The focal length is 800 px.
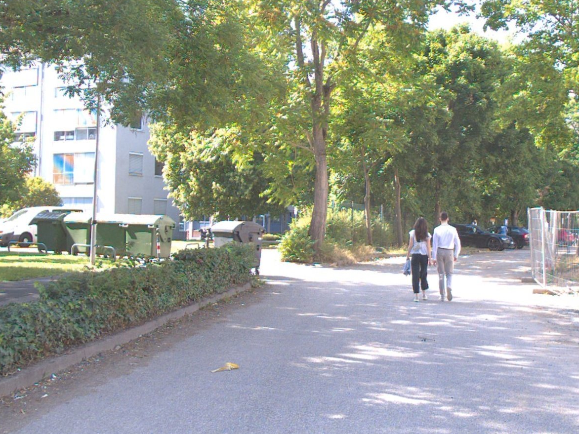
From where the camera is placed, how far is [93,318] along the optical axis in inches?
346

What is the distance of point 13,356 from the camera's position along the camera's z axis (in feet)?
22.7

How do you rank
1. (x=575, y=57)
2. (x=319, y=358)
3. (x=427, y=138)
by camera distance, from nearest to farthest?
(x=319, y=358) → (x=575, y=57) → (x=427, y=138)

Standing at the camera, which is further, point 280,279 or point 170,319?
point 280,279

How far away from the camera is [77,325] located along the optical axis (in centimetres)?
841

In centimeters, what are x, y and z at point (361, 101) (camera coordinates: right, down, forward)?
(276, -425, 3061)

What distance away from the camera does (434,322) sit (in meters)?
13.0

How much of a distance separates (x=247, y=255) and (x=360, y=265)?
961cm

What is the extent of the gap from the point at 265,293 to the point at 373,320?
401 centimetres

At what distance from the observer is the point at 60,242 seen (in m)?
26.3

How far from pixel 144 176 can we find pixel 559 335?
49417mm

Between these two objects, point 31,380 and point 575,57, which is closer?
point 31,380

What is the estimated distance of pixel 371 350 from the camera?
32.1ft

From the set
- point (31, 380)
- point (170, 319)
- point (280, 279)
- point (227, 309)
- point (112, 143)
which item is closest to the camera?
point (31, 380)

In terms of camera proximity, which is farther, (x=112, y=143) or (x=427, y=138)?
(x=112, y=143)

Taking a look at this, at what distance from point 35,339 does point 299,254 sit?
19.7 metres

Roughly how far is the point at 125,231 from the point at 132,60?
15.8 metres

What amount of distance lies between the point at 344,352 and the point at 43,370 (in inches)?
144

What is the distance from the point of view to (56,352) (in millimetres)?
7720

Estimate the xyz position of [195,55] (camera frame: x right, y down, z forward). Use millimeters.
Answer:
(-1447, -2393, 12357)

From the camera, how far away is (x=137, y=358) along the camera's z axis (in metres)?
8.53

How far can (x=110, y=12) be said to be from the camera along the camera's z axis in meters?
9.71

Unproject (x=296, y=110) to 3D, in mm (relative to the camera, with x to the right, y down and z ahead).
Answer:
(242, -3339, 26299)
